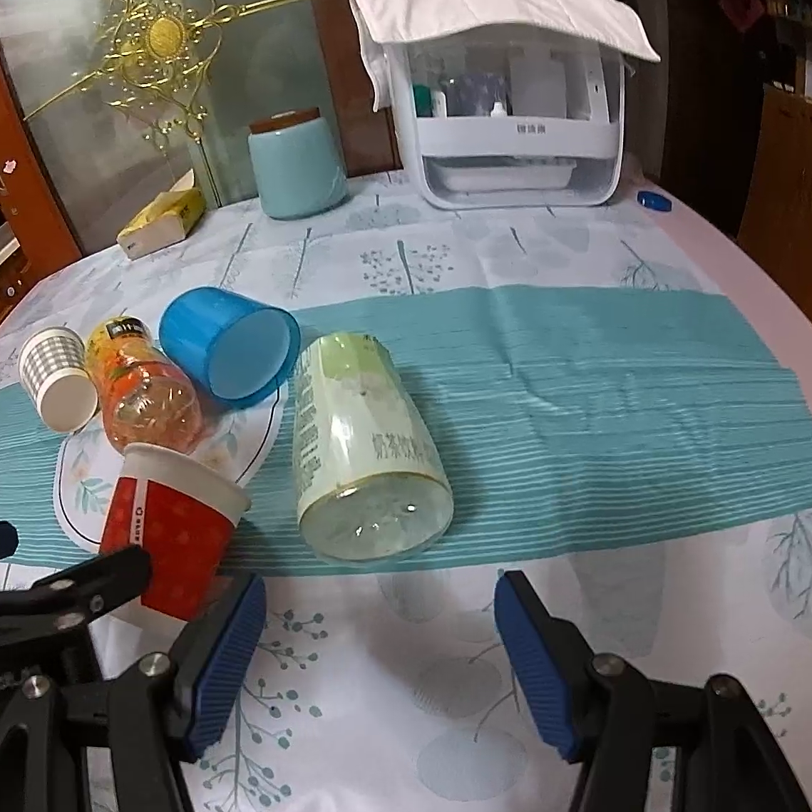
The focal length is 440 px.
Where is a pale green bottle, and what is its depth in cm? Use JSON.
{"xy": [364, 457], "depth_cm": 16.0}
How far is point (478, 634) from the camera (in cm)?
17.6
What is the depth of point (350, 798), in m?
0.140
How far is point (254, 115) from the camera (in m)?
0.489
